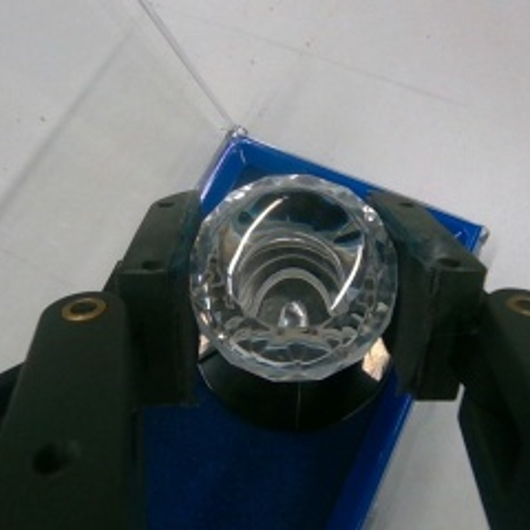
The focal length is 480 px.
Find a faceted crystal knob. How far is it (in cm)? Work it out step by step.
Position in the image: (292, 259)
Endpoints: (293, 175), (293, 380)
Apparent span = 380 - 175 = 205 px
Actual span ≈ 4.3 cm
Distance = focal length * actual span / apparent span = 480 * 4.3 / 205 = 10.1 cm
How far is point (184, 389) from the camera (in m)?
0.089
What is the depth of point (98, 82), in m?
0.192
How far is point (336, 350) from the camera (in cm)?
9.0
